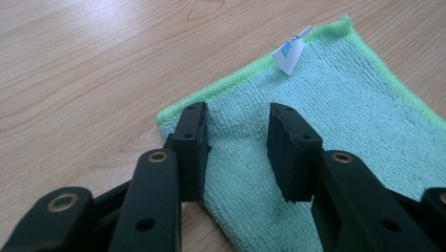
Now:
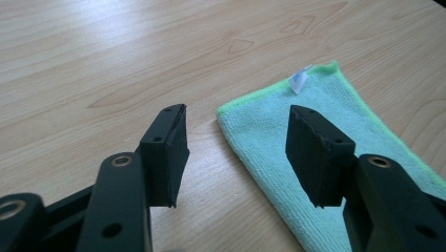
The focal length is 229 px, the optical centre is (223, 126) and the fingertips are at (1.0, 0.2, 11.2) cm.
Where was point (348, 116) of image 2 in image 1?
[372, 100]
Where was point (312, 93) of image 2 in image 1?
[314, 72]
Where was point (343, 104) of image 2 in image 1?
[363, 83]
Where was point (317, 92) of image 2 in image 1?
[321, 69]
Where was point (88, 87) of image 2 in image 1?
out of view
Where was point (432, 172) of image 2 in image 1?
out of view
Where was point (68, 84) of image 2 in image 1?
out of view
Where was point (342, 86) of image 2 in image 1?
[360, 55]
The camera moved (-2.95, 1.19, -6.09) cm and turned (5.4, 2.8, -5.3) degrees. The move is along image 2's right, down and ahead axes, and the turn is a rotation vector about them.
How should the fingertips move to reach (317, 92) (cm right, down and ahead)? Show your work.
Same point in image 1: (321, 69)
Lens distortion: small
With the camera's turn undone = (321, 69) rotated by (-5.4, -2.8, 5.3) degrees = (310, 101)
Parallax in y = 101 − 92 = 9 px, too small to triangulate
Depth ≈ 19.3 cm
Right of the camera = (x − centre x) × depth / focal length = (317 − 223) × 19.3 / 229 = 7.9 cm
Down from the camera = (y − centre y) × depth / focal length = (92 − 126) × 19.3 / 229 = -2.9 cm
Offset = (right, down, depth) − fingertips = (7.9, -2.9, 19.3) − (1.0, 0.2, 11.2) = (6.9, -3.1, 8.1) cm
Between the fingers? no
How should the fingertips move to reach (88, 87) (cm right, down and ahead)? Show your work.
Same point in image 1: out of view, so can't triangulate
Depth ≈ 16.8 cm
Right of the camera = (x − centre x) × depth / focal length = (88 − 223) × 16.8 / 229 = -9.9 cm
Down from the camera = (y − centre y) × depth / focal length = (87 − 126) × 16.8 / 229 = -2.9 cm
Offset = (right, down, depth) − fingertips = (-9.9, -2.9, 16.8) − (1.0, 0.2, 11.2) = (-10.9, -3.1, 5.6) cm
Between the fingers? no
